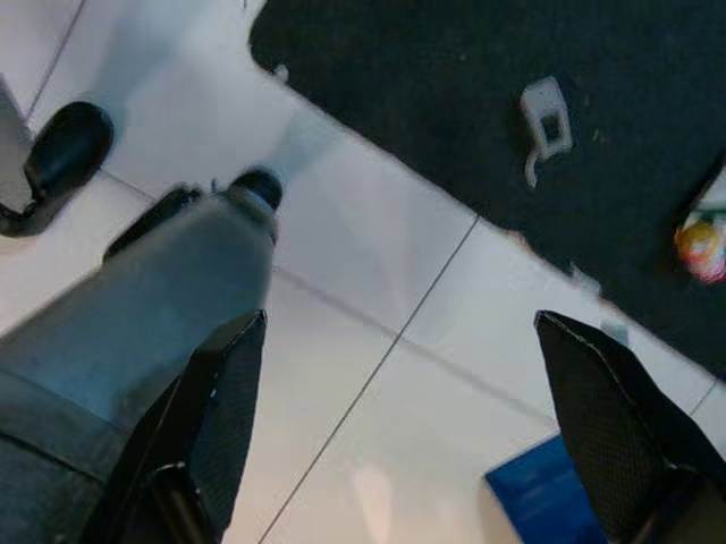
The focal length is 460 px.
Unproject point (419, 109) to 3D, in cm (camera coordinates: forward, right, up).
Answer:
(60.4, 7.4, 20.2)

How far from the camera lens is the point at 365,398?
0.72 meters

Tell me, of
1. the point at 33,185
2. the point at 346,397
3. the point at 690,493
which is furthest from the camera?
the point at 346,397

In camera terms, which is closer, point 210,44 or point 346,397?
point 210,44

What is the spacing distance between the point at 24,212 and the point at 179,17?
0.995 ft

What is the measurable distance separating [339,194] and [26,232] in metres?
0.41

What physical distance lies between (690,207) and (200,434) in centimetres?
81.0

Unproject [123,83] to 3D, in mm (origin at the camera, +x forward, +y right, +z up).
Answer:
(558, -289, 219)

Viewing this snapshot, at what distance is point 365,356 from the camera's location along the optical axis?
70.1 centimetres

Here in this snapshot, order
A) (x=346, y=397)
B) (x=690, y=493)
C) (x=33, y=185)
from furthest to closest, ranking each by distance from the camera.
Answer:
(x=346, y=397)
(x=33, y=185)
(x=690, y=493)

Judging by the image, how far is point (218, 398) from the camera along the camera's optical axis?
8.0cm

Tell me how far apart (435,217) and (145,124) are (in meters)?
0.39

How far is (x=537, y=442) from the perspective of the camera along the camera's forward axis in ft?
2.61

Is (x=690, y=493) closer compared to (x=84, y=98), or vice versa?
(x=690, y=493)

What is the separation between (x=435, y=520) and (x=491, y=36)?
2.565 feet

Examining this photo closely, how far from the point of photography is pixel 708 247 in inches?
26.73

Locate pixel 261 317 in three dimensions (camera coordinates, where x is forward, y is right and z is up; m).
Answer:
(0.112, -0.024, -0.013)

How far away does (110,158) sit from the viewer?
1.891 feet

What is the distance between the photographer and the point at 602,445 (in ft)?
0.27

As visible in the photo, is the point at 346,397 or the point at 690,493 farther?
the point at 346,397

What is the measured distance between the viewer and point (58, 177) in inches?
21.70

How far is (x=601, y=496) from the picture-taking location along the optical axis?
8.2 cm

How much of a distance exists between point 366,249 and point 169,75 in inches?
13.06
